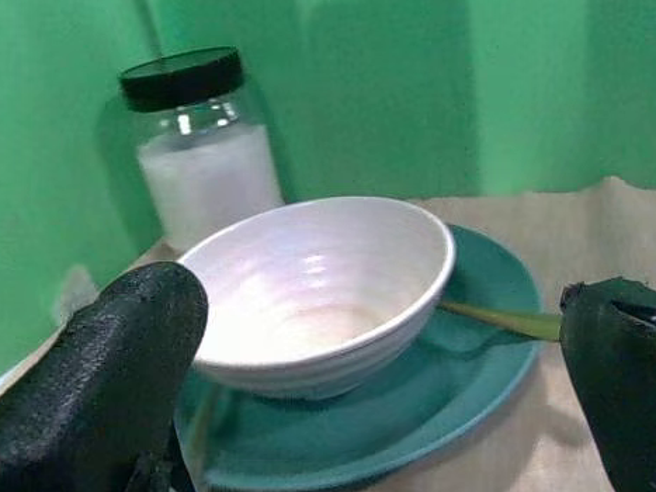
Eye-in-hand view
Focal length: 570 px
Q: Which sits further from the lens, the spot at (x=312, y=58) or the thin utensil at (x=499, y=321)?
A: the spot at (x=312, y=58)
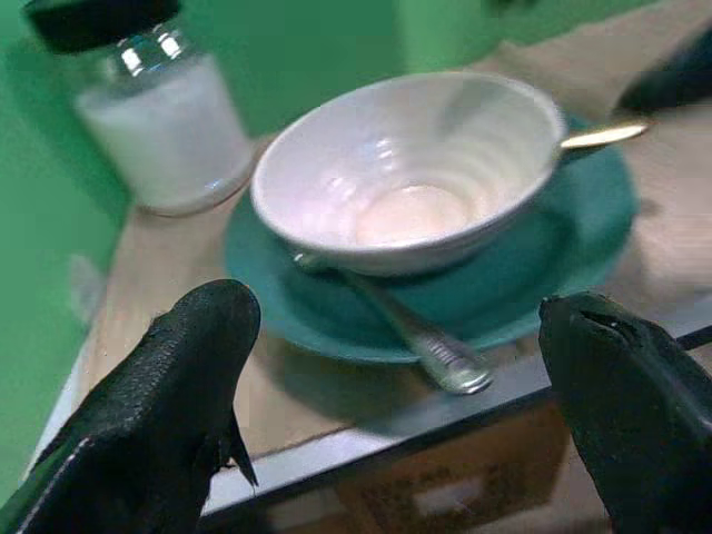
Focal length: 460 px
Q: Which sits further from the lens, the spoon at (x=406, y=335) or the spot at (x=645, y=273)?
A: the spot at (x=645, y=273)
